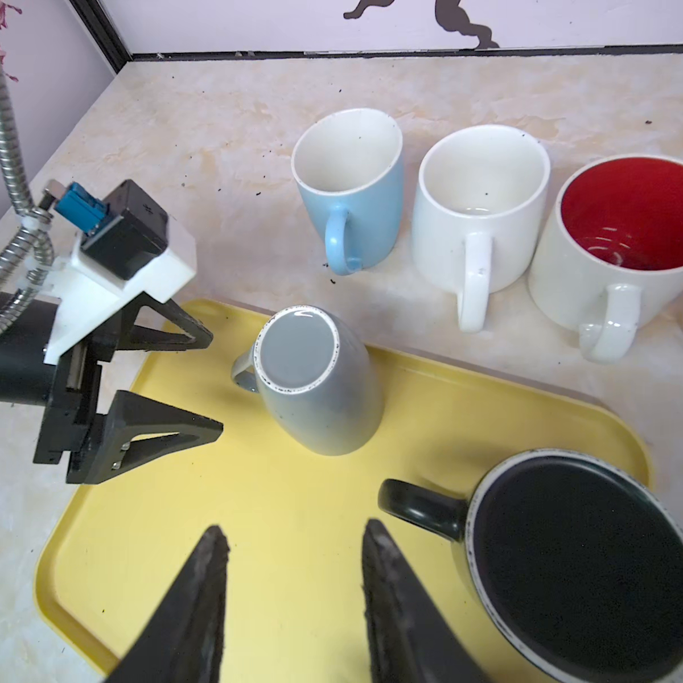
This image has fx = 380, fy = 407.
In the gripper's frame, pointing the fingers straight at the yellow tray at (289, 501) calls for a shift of 4 mm to the left and 147 mm down.
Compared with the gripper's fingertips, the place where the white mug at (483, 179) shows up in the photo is higher.
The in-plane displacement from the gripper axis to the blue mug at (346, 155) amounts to 42 mm to the right and 66 mm up.
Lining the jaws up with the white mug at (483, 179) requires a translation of 144 mm to the right and 53 mm up.
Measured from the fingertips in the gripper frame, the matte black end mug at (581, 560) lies 115 mm to the right, 58 mm down and 36 mm forward.
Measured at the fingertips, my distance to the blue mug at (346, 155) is 295 mm.
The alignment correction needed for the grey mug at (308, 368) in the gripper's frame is 7 mm to the right and 28 mm down.
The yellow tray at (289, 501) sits 203 mm from the gripper's fingertips.
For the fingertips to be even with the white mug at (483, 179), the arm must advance 251 mm.
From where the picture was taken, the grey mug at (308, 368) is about 218 mm away.
